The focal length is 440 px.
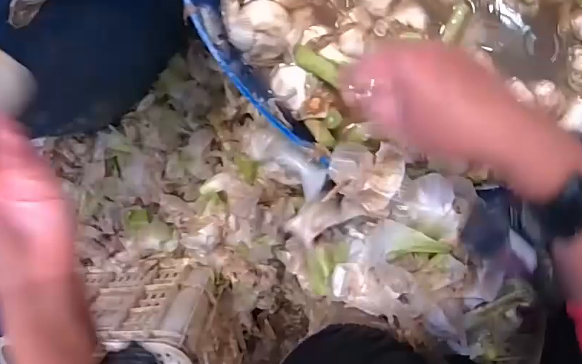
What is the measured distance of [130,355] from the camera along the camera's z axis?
251 millimetres

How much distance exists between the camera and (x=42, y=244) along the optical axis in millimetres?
232

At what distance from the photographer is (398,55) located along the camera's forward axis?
25.0 centimetres

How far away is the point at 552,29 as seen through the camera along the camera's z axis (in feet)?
1.409

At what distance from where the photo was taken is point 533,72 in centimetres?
45.2

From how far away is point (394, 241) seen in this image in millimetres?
364
